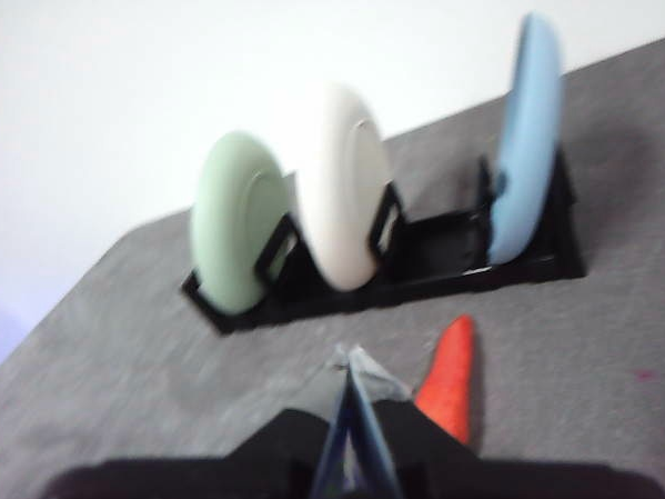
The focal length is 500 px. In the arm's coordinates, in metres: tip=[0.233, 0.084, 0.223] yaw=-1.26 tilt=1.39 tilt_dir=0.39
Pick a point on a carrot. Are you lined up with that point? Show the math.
Carrot: pixel (443, 395)
Going straight down, the gripper lands: below the picture
Gap right in the picture: about -0.006 m
Gap up in the picture: about 0.143 m
Picture right, in the arm's axes = (cos(yaw), sin(yaw)) = (cos(-1.26), sin(-1.26)) = (0.306, -0.952)
Picture up, in the arm's axes = (-sin(yaw), cos(yaw)) = (0.952, 0.306)
Move = gap right * picture right + gap up * picture up = -0.006 * (0.306, -0.952) + 0.143 * (0.952, 0.306) = (0.134, 0.049) m
Goal = tip + move = (0.233, 0.084) + (0.134, 0.049) = (0.367, 0.133) m
Length of the move = sqrt(0.134^2 + 0.049^2) = 0.143 m
Lined up (within 0.02 m)? 0.143 >= 0.02, so no
